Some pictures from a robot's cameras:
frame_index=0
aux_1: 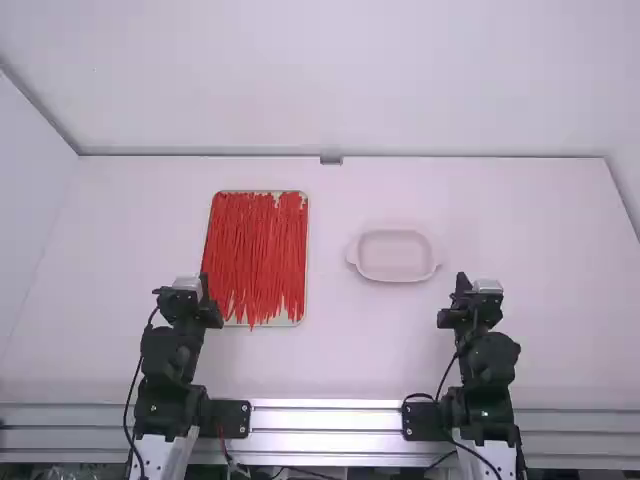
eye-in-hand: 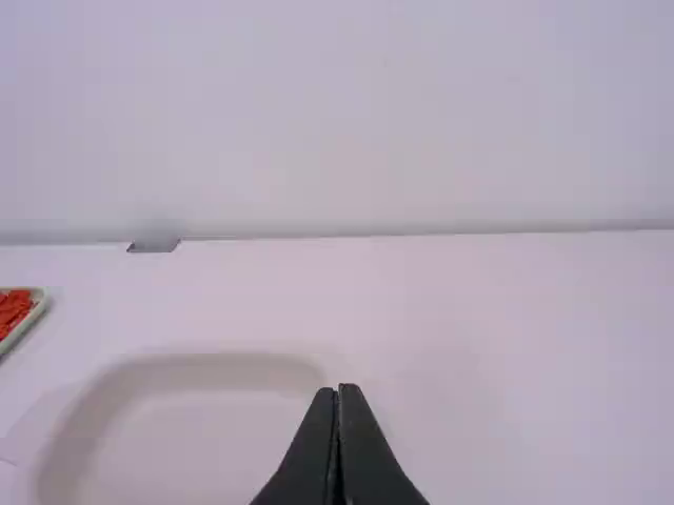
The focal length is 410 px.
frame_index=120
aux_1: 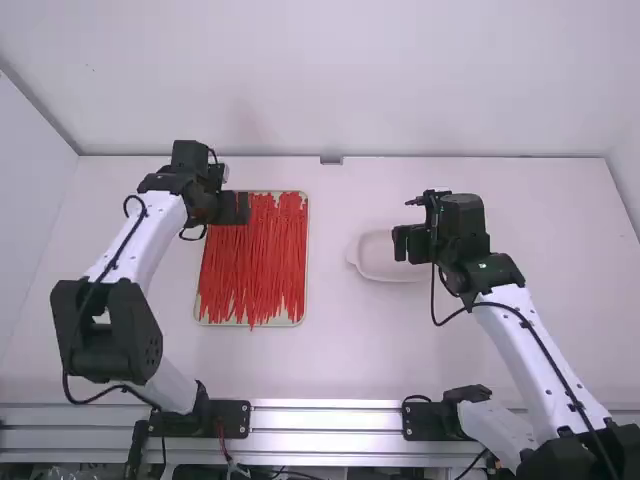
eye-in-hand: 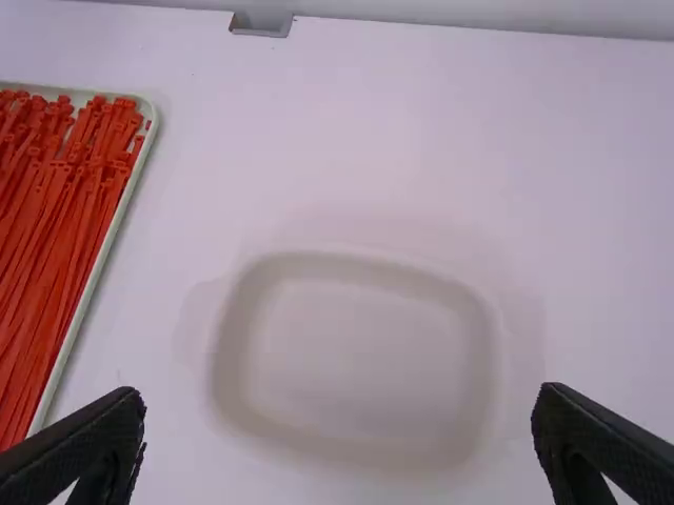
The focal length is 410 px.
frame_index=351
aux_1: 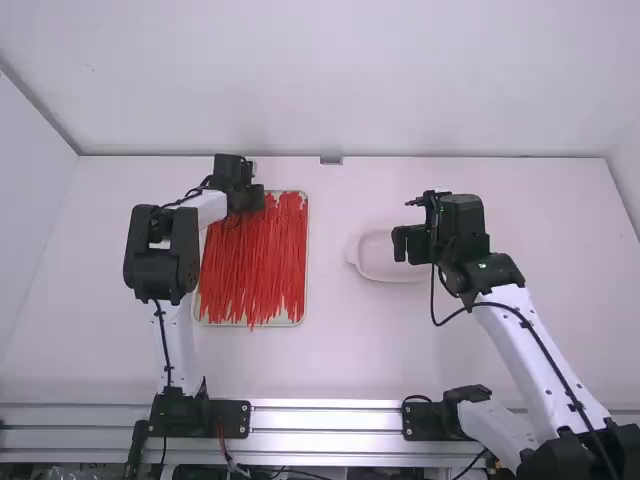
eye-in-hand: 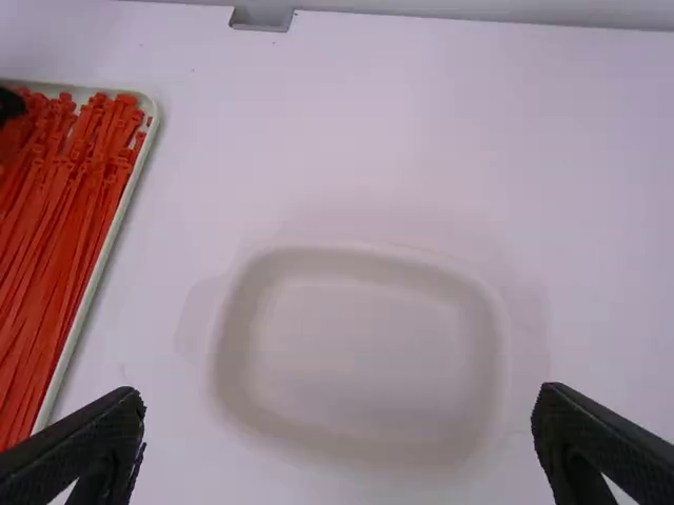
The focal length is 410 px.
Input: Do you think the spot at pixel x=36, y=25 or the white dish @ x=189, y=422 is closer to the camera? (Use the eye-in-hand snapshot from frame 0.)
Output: The white dish @ x=189, y=422, by the look of it.
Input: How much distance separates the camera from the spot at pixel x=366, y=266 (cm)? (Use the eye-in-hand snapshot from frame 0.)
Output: Looks like 51.2 cm.
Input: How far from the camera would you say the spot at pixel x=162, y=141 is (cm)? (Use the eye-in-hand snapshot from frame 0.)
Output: About 52.9 cm.
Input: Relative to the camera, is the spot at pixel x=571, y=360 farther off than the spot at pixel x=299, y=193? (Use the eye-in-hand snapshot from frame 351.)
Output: No
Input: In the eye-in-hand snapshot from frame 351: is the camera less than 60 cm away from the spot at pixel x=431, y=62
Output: Yes
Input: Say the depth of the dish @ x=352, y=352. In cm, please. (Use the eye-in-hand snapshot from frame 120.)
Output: Roughly 29.8 cm from the viewpoint.
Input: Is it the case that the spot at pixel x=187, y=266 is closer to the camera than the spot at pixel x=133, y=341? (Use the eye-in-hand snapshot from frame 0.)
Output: No
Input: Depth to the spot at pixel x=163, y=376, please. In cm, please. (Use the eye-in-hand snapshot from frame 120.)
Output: That's 30.7 cm.
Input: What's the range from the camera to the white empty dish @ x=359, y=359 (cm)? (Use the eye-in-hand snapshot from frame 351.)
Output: Depth: 29.6 cm.
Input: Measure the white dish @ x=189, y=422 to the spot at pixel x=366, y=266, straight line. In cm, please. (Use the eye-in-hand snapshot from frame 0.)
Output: I'd say 27.3 cm.
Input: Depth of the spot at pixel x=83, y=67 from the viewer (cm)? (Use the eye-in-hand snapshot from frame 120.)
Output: Roughly 42.3 cm from the viewpoint.
